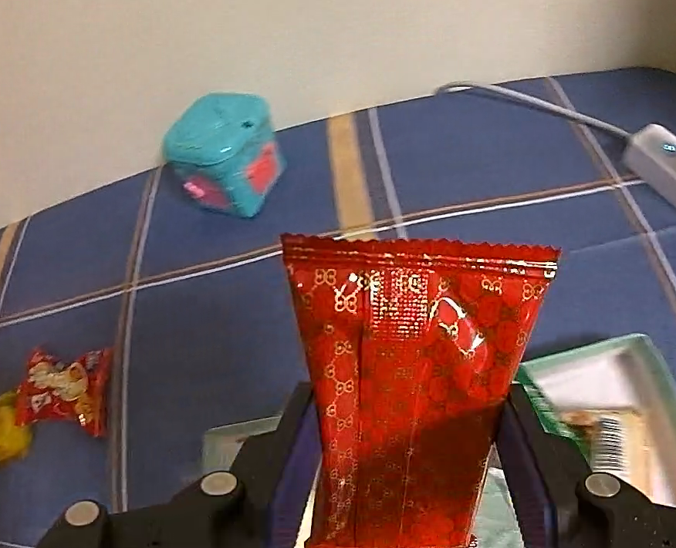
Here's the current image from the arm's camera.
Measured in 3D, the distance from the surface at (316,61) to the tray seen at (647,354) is 15.2 inches.
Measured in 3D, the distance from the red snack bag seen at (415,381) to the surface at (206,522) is 2.1 inches.
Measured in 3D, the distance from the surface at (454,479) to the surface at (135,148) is 19.1 inches.
